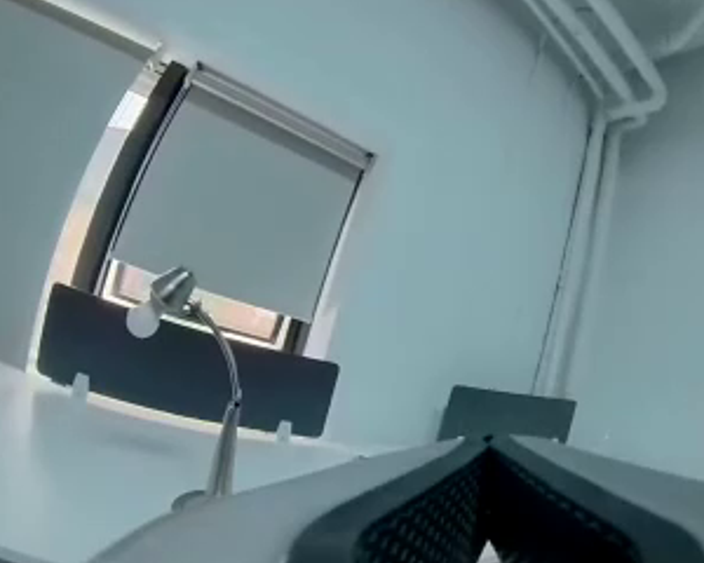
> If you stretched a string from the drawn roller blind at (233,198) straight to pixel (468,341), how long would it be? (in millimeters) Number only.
1039
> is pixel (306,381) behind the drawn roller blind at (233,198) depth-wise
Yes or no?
No.
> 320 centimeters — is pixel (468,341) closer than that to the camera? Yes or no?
Yes.
